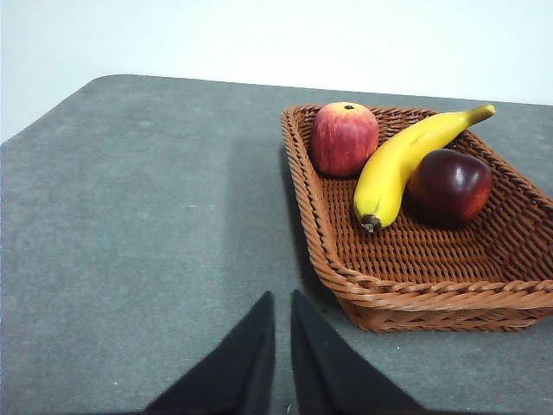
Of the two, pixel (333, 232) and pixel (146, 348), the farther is pixel (333, 232).
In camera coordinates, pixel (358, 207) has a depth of 318 mm.
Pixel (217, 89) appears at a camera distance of 650 mm.
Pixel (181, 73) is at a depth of 674 mm.
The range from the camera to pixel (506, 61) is 693 mm.
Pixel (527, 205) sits 308 mm from the camera.
